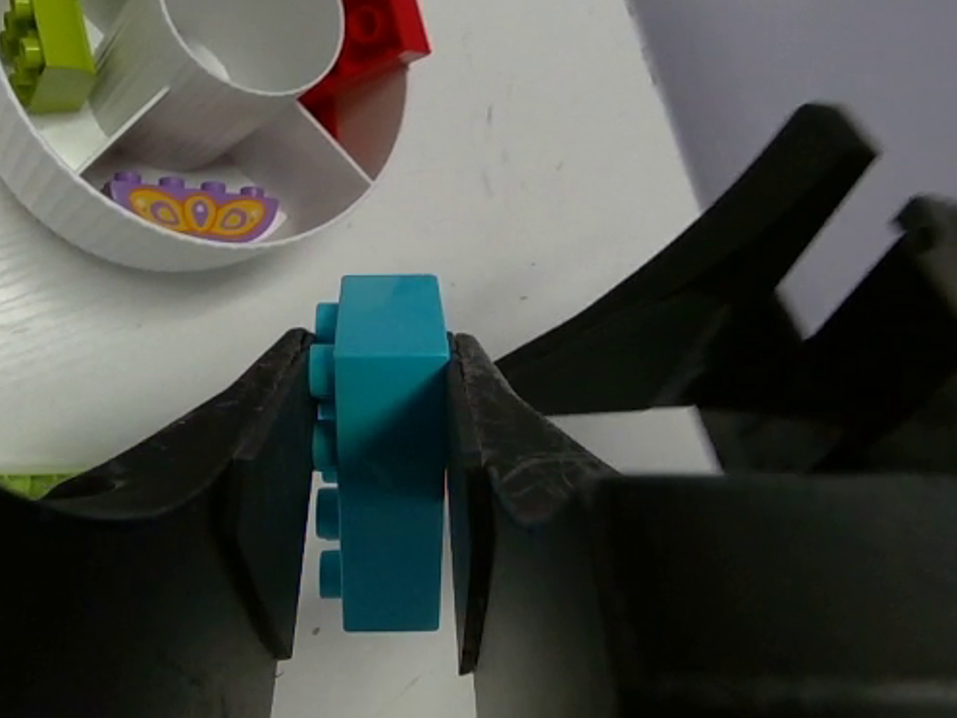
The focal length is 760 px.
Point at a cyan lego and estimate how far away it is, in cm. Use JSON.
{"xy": [378, 359], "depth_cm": 12.4}
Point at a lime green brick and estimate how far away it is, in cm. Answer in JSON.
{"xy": [45, 45], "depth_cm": 23.8}
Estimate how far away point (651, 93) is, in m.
0.541
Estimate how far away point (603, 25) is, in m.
0.522
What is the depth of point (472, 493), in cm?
7.5
